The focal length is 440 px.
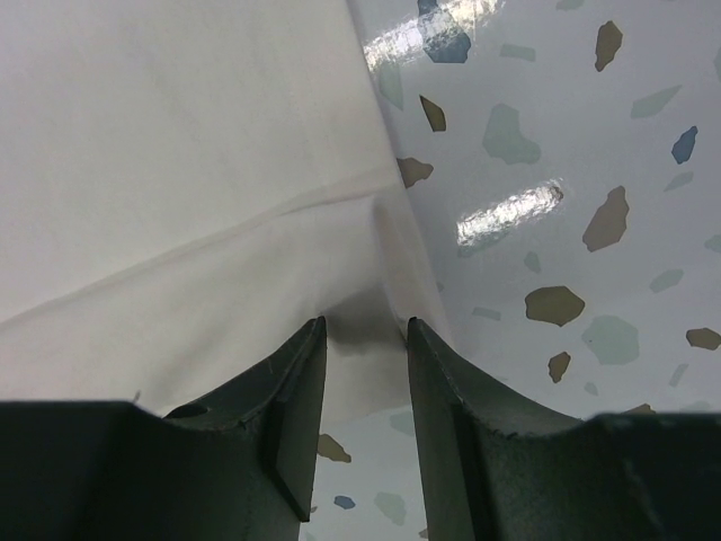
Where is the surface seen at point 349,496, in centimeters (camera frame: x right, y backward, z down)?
(-0.9, -19.9, 9.9)

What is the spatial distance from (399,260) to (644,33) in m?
0.101

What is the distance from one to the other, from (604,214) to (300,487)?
127mm

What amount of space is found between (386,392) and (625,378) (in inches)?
3.65

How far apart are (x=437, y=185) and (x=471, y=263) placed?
3.0 centimetres

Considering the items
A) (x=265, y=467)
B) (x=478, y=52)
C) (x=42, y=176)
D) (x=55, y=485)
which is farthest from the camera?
(x=42, y=176)

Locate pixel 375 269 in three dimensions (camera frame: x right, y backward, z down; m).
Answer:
(0.002, -0.158, -0.003)

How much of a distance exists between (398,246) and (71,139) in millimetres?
118

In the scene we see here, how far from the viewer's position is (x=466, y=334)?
0.548 ft

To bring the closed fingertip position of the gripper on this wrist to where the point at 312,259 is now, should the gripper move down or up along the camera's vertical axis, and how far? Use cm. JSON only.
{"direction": "up", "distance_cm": 2.4}

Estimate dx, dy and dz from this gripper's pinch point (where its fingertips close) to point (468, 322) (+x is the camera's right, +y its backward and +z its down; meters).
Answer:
(0.038, -0.016, -0.001)

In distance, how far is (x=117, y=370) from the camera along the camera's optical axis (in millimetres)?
181

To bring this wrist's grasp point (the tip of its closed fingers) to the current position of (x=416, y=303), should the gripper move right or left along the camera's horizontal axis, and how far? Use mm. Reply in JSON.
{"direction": "right", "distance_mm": 19}

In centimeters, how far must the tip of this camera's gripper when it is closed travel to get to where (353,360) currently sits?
2.9

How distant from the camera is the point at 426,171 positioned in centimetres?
14.7

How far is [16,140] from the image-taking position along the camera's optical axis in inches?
5.93

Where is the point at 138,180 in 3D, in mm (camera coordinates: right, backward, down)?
(-81, -153, -34)

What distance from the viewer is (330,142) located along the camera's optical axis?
14.5 cm

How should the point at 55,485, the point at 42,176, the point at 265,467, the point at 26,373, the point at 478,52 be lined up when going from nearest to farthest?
the point at 55,485, the point at 265,467, the point at 478,52, the point at 42,176, the point at 26,373

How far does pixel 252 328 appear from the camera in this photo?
0.559 feet

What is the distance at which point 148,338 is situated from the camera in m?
0.174

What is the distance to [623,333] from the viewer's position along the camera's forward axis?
16.3 cm

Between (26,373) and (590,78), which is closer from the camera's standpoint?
(590,78)

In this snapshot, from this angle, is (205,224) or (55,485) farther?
(205,224)

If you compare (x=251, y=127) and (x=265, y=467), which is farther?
(x=251, y=127)

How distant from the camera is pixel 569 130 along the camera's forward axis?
140mm

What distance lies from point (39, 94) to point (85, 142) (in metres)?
0.019
